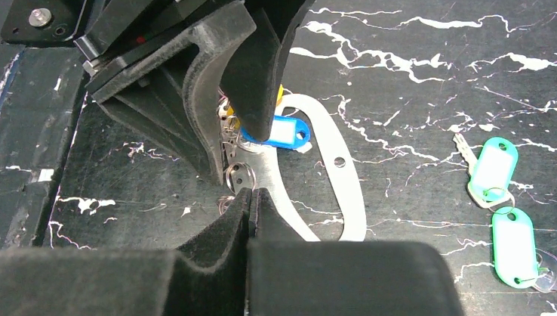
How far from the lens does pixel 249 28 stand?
10.3 centimetres

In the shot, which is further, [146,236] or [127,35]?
[146,236]

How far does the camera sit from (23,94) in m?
0.260

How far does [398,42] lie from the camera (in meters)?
0.262

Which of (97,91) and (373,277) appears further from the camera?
(97,91)

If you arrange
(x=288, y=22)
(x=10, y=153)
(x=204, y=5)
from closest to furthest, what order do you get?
1. (x=204, y=5)
2. (x=288, y=22)
3. (x=10, y=153)

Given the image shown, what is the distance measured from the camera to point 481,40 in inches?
10.21

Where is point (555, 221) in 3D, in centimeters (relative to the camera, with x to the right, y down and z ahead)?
(17.6, 4.0, 21.2)

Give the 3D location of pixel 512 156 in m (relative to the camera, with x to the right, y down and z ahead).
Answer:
(0.158, -0.001, 0.224)

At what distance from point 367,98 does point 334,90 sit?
2.5 centimetres

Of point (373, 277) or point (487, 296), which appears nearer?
point (373, 277)

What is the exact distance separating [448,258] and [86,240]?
0.237 meters

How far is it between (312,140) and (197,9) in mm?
136

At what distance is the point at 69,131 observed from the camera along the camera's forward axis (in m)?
0.247

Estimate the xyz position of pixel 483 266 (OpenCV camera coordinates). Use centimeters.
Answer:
(12.6, 6.7, 20.4)

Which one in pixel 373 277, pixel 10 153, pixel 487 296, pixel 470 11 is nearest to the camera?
pixel 373 277

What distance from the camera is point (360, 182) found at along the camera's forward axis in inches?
8.83

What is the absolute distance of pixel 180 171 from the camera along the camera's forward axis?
9.10 inches

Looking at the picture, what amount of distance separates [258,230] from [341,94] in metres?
0.179

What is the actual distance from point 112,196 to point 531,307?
274 millimetres

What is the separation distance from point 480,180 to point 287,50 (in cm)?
15.4

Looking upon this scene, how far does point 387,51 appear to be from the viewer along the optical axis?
25.9 cm

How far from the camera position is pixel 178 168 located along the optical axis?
0.761 ft
